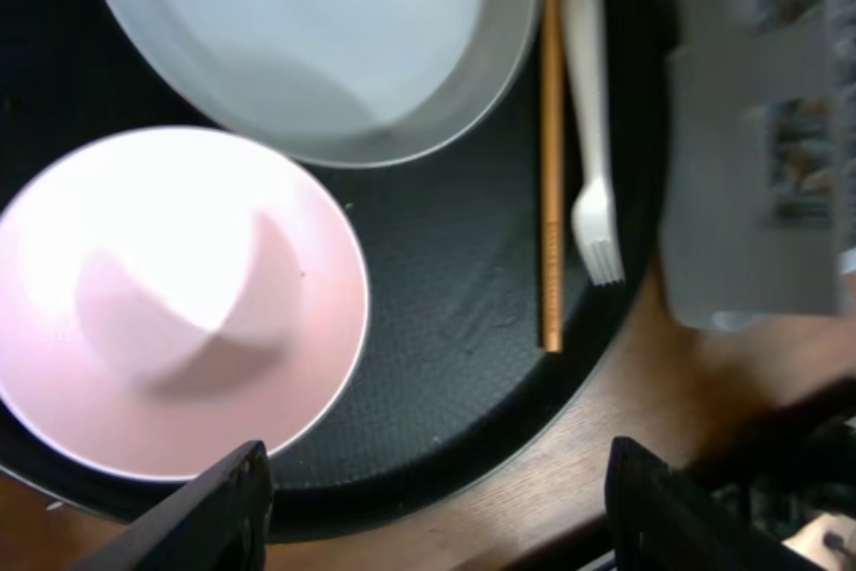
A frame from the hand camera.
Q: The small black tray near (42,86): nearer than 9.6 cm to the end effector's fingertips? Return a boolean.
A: false
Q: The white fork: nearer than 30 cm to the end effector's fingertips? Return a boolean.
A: true
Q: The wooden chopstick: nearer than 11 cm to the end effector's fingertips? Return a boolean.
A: false
